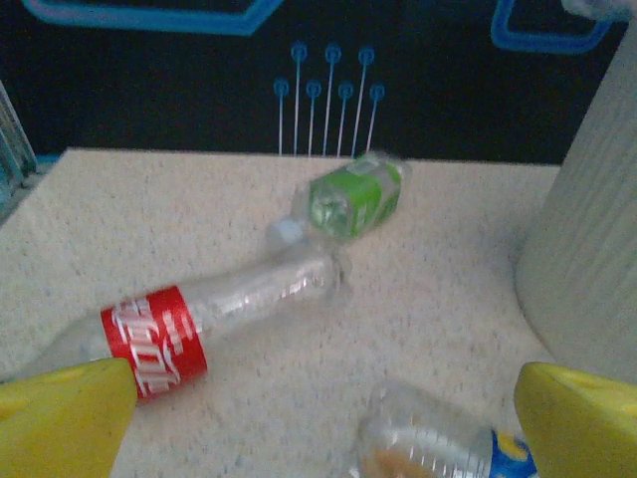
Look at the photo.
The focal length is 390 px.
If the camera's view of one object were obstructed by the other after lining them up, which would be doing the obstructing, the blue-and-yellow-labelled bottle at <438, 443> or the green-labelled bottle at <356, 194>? the blue-and-yellow-labelled bottle
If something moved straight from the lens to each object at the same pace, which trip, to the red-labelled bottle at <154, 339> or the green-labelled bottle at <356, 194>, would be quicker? the red-labelled bottle
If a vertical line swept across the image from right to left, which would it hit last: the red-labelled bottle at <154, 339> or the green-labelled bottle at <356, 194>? the red-labelled bottle
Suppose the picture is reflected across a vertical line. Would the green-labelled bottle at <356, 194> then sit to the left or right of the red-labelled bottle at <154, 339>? left
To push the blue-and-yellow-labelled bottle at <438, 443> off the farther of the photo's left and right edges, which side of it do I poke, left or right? right
